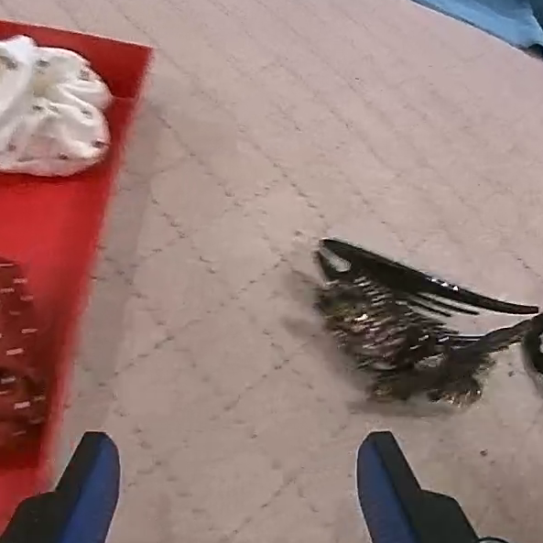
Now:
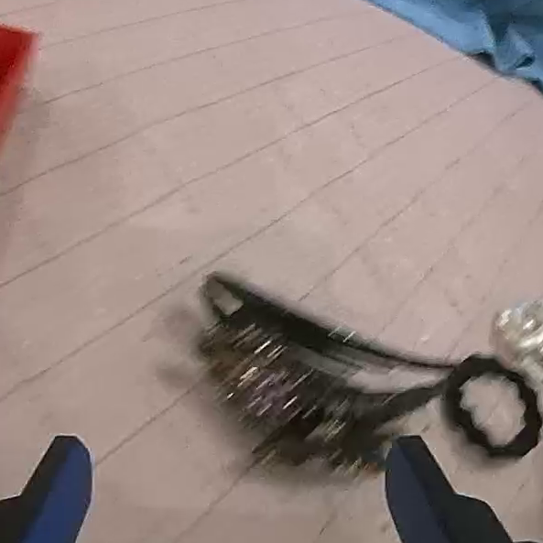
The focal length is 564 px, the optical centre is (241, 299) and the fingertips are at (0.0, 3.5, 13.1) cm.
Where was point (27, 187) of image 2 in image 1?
[155, 177]
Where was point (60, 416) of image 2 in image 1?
[203, 364]
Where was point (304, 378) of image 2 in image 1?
[408, 323]
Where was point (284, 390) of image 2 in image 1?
[392, 331]
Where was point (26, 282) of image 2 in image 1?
[163, 255]
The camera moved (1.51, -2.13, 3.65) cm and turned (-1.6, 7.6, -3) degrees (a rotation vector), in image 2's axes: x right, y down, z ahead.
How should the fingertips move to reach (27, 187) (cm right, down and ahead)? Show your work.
In image 1: (155, 177)
Lens distortion: too large to triangulate
Depth by eye ~ 20.8 cm
Right of the camera ~ -8.4 cm
Down from the camera ~ -4.4 cm
Offset = (right, down, depth) - fingertips = (-8.4, -4.4, 20.8) - (0.0, 3.5, 13.1) = (-8.4, -7.9, 7.7) cm
Would closing now pinch that exact spot? no
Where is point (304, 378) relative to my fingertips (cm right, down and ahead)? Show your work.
In image 1: (408, 323)
Lens distortion: small
Corrected for the turn = (408, 323) rotated by (1.6, -7.6, 3) degrees = (328, 313)
Shift in y = 313 - 378 = -65 px
Pixels from centre = 313 - 299 = 14 px
Depth = (focal length * move down - pixels from centre * move ahead) / shift = (564 * (-2.13) - 14 * 3.65) / (-65) = (-1201.32 - 51.1) / (-65) = -1252.42 / (-65) = 19.3 cm
Right of the camera = (x - centre x) * depth / focal length = (304 - 241) * 19.3 / 564 = 2.2 cm
Down from the camera = (y - centre y) * depth / focal length = (378 - 299) * 19.3 / 564 = 2.7 cm
Offset = (right, down, depth) - fingertips = (2.2, 2.7, 19.3) - (0.0, 3.5, 13.1) = (2.2, -0.8, 6.2) cm
Would closing now pinch that exact spot? no
